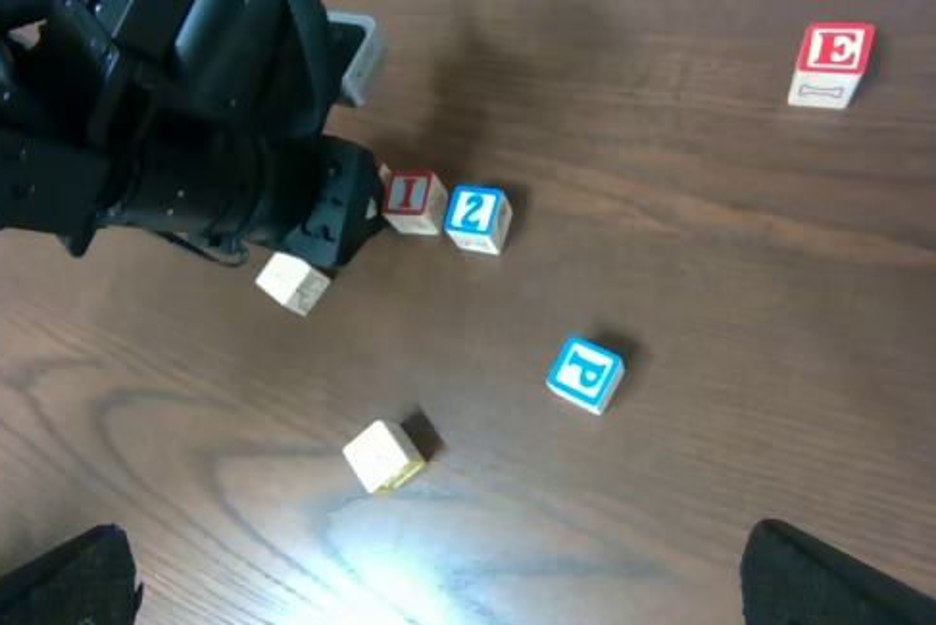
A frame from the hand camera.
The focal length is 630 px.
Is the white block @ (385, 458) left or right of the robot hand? left
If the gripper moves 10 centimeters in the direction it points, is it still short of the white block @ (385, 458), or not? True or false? True.
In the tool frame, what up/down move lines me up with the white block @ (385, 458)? Down: 13.3 centimeters.
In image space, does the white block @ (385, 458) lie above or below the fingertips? Above.
